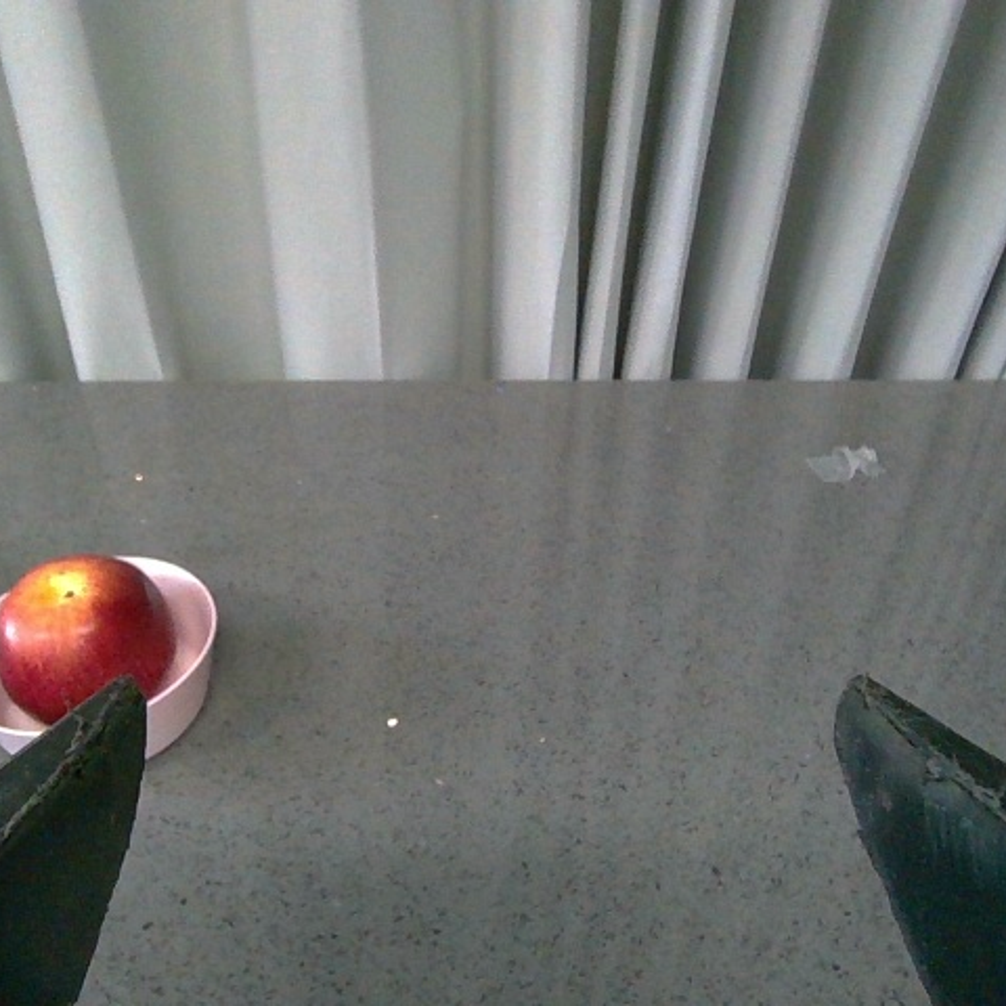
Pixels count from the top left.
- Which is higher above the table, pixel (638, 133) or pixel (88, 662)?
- Pixel (638, 133) is higher.
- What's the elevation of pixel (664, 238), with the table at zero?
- Its height is 5.0in.
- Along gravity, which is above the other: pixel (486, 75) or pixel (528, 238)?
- Pixel (486, 75) is higher.
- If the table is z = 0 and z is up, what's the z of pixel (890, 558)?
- Its height is 0.0in.
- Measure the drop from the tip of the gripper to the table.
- I'd estimate 8.8in.
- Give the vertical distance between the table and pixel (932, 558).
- It's 0.0in up.
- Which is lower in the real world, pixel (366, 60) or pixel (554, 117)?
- It's pixel (554, 117).
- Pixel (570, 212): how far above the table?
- Its height is 5.8in.
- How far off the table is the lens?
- It's 11.7in up.
